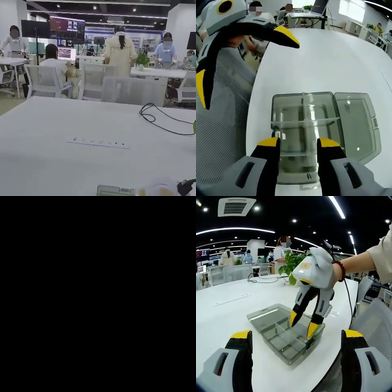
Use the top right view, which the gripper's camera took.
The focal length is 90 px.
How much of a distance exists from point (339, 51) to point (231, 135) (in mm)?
508

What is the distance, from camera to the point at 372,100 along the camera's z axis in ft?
0.618

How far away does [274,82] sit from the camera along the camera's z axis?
0.238 metres

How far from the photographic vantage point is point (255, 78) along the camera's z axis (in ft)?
0.831

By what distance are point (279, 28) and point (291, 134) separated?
19.1 centimetres

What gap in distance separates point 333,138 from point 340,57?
310mm

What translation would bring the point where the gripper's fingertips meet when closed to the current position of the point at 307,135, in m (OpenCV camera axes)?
(0.016, 0.012, 0.040)

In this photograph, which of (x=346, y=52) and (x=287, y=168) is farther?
(x=346, y=52)

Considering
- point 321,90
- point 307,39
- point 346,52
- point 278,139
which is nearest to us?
point 278,139

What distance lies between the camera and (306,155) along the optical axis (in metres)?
0.143

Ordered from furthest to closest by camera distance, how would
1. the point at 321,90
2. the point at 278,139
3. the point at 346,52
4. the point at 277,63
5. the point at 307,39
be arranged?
the point at 307,39 → the point at 346,52 → the point at 277,63 → the point at 321,90 → the point at 278,139

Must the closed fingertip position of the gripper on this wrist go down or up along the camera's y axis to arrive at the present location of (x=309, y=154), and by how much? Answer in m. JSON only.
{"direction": "down", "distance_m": 0.048}

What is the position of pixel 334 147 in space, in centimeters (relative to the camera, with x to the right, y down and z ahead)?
(4.1, 5.1, 7.1)

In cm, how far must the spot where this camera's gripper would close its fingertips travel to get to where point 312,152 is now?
5.4

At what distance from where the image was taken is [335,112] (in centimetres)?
15.0

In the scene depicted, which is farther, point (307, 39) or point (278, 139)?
point (307, 39)

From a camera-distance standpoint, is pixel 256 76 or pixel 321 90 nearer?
pixel 321 90

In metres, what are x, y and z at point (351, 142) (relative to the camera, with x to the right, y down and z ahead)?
(0.108, 0.085, 0.121)

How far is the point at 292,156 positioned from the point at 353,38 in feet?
2.754

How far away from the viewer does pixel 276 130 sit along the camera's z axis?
14.3cm

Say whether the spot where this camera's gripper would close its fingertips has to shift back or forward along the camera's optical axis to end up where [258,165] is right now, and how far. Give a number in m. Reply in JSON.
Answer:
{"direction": "back", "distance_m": 0.074}

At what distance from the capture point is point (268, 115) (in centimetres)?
19.1

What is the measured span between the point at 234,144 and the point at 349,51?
589 millimetres

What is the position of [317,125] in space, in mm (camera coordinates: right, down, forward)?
(49, 58, 171)

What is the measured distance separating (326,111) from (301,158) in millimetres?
117

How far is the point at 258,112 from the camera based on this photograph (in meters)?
0.196

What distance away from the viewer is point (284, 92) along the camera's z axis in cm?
21.9
